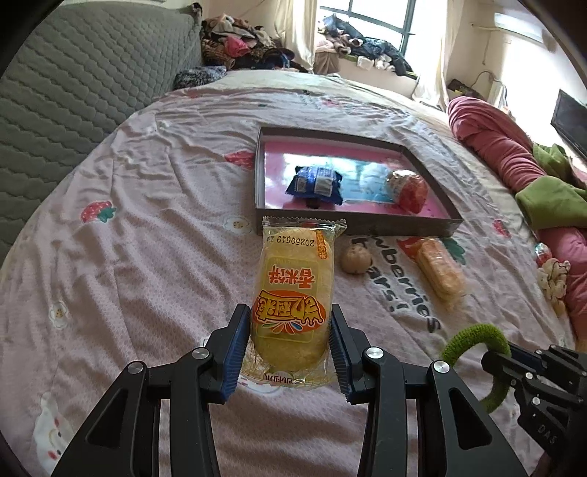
distance from camera to the spot at (265, 168)? No need to be exact. Tell me briefly.
Depth: 32 centimeters.

Does the gap between the lens and the spot at (283, 311) exceed 25 centimeters? Reply YES or NO.
NO

Camera-to-spot at (160, 309) range? No need to be exact. Tell me briefly.
Maybe 17 centimeters.

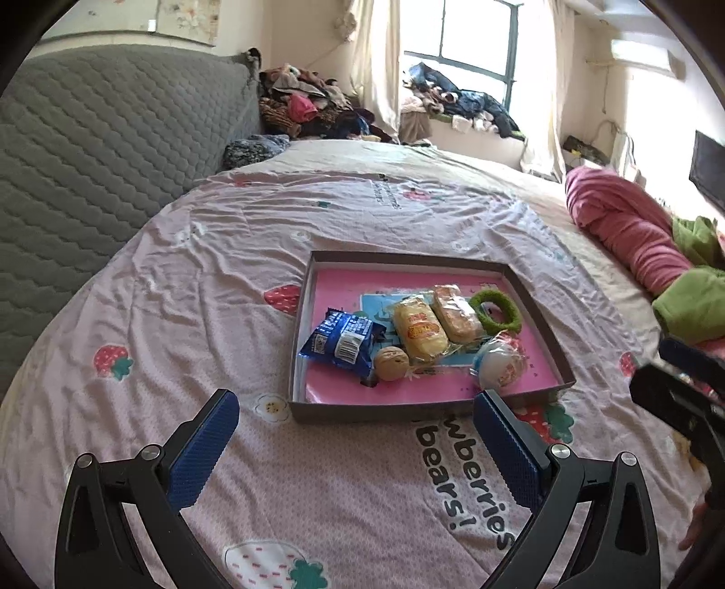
distance from camera to the spot at (526, 136)? No need to be exact. Tell me briefly.
Depth: 215 centimeters.

Does the gap between the lens and the spot at (337, 489) exceed 40 centimeters? Reply YES or NO.
NO

Camera-to-spot at (322, 348) range? No need to be exact. Tell me briefly.
Maybe 27 centimeters.

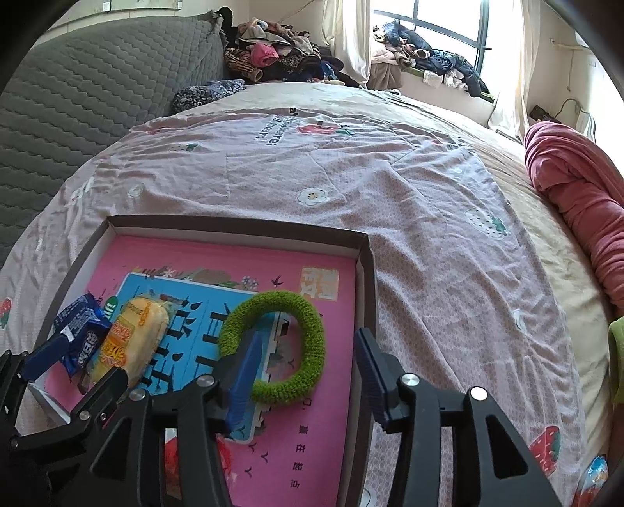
distance from camera to the spot at (173, 383)? No need to be exact. Tell me briefly.
Depth: 14 centimeters.

Does the gap between the lens and the spot at (340, 84) exceed 200 centimeters? Reply YES or NO.
NO

Camera-to-spot at (505, 206) range? No need to be exact. Tell me briefly.
Maybe 29 centimeters.

